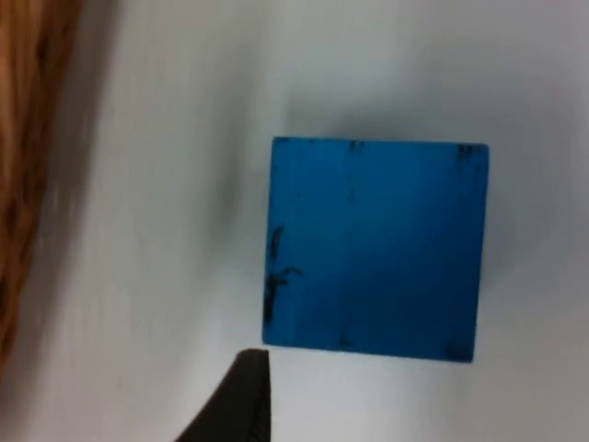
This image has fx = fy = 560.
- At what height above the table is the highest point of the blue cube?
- Roughly 5.0 cm
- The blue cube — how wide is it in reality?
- Roughly 4.8 cm
